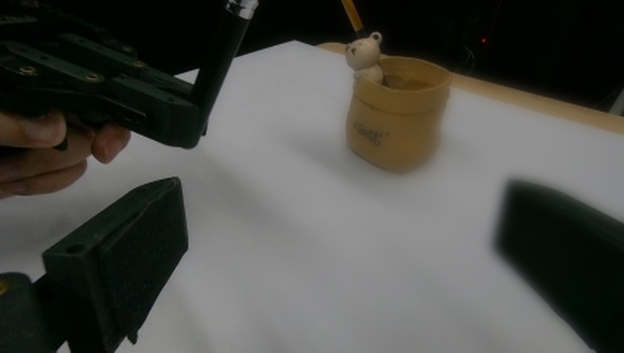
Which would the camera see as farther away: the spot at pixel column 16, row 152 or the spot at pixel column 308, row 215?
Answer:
the spot at pixel column 308, row 215
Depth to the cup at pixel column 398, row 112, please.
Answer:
roughly 9.6 inches
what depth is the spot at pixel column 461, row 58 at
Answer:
roughly 67.7 inches
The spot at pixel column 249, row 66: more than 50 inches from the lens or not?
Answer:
no
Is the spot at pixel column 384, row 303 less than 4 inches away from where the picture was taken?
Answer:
no
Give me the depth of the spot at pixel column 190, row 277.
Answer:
roughly 8.1 inches
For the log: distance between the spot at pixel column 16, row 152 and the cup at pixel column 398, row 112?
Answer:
roughly 9.6 inches
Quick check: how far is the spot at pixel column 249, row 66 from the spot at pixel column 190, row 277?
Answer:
roughly 15.2 inches
